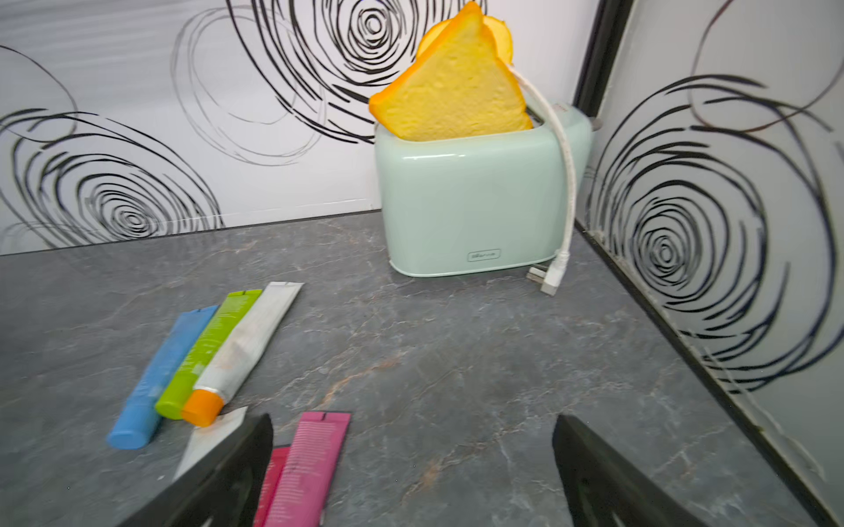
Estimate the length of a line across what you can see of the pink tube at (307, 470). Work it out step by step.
Actual size ≈ 3.9 cm
Endpoints: (286, 464), (333, 478)
Apparent size = √((333 - 286)² + (478 - 464)²) = 49 px
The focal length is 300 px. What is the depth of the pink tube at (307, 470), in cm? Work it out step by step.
Depth = focal length × actual size / apparent size = 300 × 3.9 / 49 = 23.9 cm
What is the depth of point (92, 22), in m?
0.356
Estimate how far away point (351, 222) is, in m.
0.489
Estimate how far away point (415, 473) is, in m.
0.235
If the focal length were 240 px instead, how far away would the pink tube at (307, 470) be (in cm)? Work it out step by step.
Depth = focal length × actual size / apparent size = 240 × 3.9 / 49 = 19.1 cm
